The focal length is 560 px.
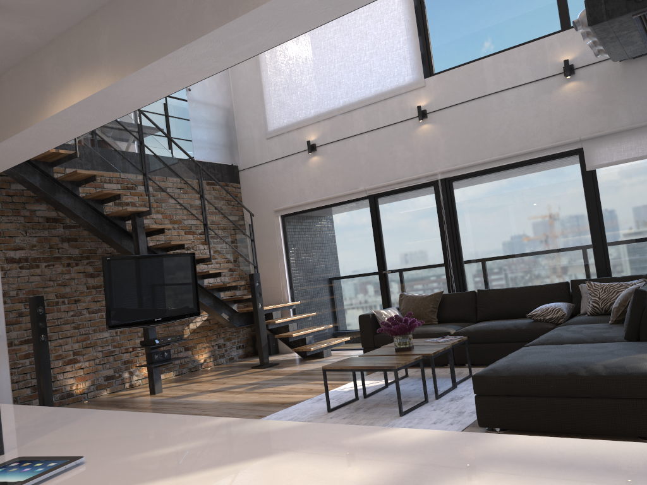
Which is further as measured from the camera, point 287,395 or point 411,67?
point 411,67

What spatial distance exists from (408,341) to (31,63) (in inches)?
131

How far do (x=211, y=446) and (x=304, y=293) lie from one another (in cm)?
706

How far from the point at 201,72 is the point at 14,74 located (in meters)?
1.53

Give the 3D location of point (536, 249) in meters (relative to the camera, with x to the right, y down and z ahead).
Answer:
(2.38, -0.02, 6.25)

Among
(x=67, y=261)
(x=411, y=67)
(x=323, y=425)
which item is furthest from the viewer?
(x=411, y=67)

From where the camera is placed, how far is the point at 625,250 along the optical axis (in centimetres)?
574

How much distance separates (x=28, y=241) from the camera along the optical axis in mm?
6008

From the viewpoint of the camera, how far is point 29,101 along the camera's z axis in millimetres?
3609

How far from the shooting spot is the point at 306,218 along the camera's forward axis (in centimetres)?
812

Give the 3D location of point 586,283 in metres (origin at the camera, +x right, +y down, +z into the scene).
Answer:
(2.45, 0.31, 5.22)

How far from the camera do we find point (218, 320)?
24.7 feet

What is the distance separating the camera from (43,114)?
11.5 feet

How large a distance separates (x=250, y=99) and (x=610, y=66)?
16.4 feet

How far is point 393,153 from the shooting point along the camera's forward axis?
7170 millimetres

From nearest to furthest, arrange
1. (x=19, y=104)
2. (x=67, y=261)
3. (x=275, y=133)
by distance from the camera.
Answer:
(x=19, y=104), (x=67, y=261), (x=275, y=133)

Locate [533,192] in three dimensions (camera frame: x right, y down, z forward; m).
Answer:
(2.34, -0.66, 6.25)

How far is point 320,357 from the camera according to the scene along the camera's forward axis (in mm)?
7389

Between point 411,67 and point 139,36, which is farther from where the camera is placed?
point 411,67

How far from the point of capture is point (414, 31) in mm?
6934

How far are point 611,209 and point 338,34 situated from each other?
416 cm

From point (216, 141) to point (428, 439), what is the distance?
7.86 metres

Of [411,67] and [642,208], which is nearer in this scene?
[642,208]
